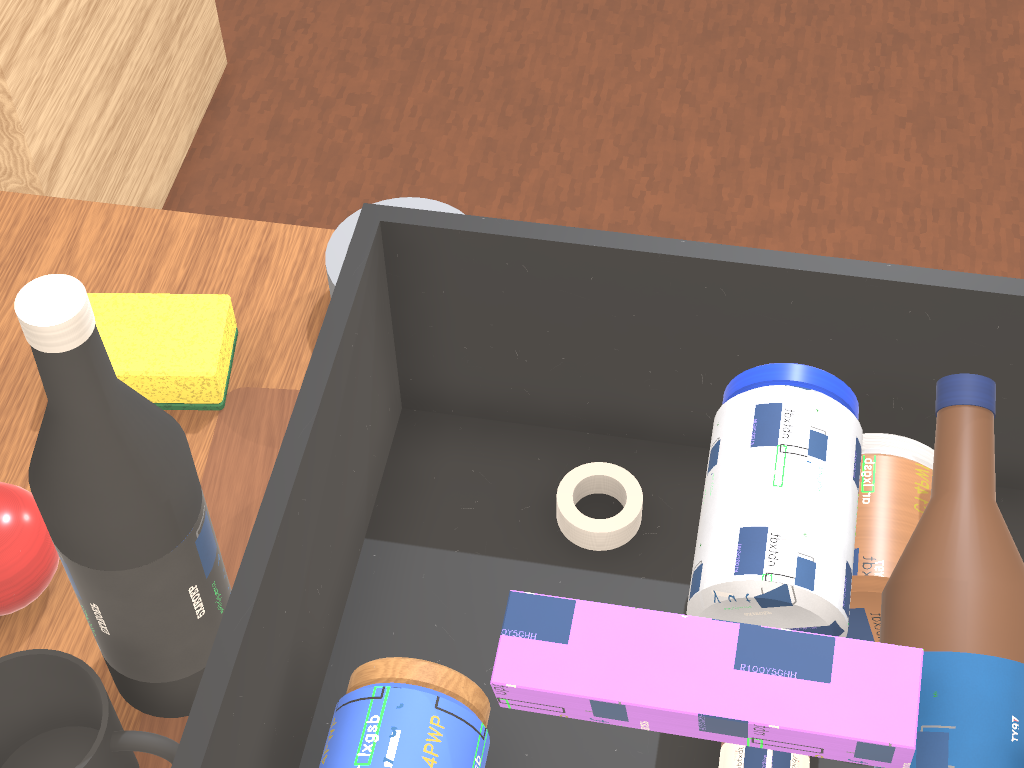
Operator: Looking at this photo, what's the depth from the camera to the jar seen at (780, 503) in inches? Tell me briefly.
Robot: Somewhere near 30.8 in.
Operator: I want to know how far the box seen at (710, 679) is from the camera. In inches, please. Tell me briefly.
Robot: The depth is 28.4 in.
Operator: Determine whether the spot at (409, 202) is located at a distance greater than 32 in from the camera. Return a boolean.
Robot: True
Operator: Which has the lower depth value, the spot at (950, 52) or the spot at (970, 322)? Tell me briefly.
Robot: The spot at (970, 322), I think.
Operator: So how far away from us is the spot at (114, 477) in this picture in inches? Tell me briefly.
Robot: Approximately 28.5 in.
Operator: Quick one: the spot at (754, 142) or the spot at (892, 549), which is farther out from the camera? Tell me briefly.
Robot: The spot at (754, 142) is further away.
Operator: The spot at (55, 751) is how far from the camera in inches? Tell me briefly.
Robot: About 34.0 in.
